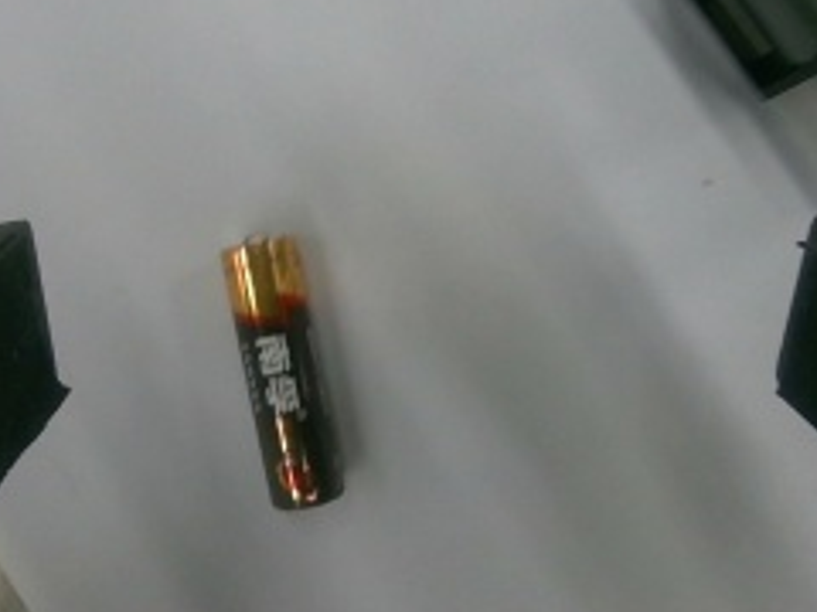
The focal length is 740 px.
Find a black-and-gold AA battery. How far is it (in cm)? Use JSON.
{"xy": [267, 290], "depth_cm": 13.3}
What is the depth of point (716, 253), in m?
0.134
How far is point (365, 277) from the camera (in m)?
0.143
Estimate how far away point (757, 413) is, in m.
0.134
